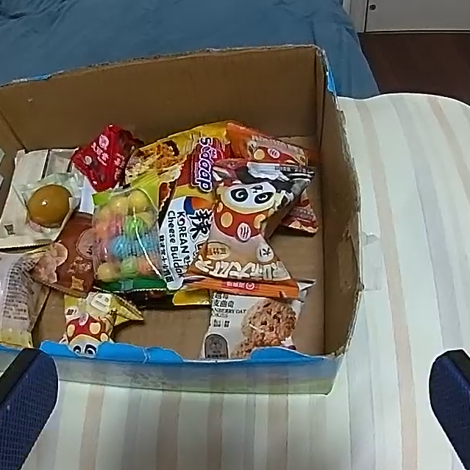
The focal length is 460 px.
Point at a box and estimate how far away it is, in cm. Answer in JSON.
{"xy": [279, 90], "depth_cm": 37.5}
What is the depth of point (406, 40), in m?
1.715
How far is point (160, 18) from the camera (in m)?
1.147
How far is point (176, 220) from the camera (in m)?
0.352
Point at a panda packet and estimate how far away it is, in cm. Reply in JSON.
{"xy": [254, 193], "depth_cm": 30.7}
